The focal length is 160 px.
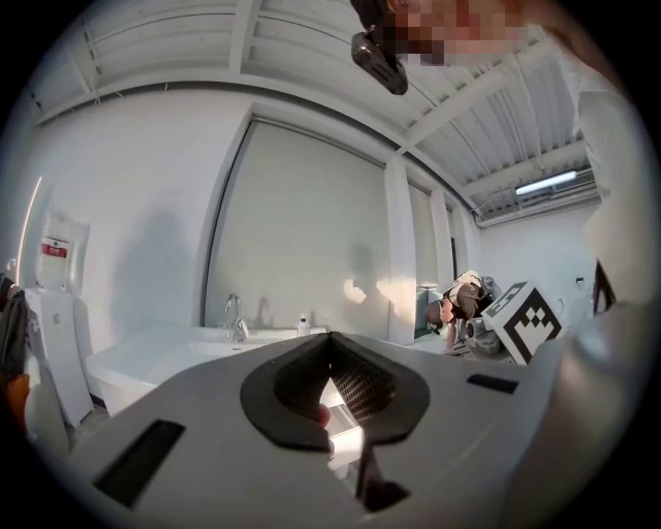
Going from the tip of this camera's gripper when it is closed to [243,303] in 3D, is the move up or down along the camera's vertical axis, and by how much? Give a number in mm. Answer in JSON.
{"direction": "down", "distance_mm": 199}

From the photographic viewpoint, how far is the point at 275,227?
3.315ft

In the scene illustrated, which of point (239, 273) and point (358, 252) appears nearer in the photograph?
point (239, 273)

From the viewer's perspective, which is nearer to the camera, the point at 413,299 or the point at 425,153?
the point at 413,299

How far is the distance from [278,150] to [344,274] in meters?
1.16

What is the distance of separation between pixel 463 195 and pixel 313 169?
9.937 ft

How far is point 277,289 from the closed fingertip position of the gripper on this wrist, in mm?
927

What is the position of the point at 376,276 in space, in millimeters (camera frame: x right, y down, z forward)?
(437, 139, 1400)

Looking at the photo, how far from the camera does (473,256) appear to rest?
2.44 m

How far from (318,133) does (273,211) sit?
100.5 centimetres

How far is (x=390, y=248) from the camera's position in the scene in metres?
1.54

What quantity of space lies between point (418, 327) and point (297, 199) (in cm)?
194.4

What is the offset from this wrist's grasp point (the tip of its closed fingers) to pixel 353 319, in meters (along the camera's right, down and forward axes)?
(0.192, 0.423, 1.106)

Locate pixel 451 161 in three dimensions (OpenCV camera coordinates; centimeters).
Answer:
(190.9, -155.5, 180.3)

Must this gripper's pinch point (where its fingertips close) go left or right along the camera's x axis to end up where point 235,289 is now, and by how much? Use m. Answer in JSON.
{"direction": "left", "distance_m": 0.564}

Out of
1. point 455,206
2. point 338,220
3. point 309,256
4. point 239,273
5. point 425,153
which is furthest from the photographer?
point 455,206

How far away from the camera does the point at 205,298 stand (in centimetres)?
74.7

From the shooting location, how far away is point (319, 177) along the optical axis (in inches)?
48.94

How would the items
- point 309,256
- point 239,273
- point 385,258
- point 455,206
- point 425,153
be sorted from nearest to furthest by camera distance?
point 239,273
point 309,256
point 385,258
point 425,153
point 455,206

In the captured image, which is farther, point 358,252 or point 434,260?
point 434,260

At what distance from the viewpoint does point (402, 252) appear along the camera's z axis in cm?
143.4

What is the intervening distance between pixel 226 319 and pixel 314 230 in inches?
32.95

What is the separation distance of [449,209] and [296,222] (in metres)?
3.10

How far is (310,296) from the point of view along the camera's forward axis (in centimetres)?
106.6

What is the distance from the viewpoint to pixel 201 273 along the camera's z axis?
72.4 centimetres

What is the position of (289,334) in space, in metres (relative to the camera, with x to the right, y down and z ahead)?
(-0.220, 0.407, 0.808)

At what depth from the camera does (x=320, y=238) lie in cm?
117.0
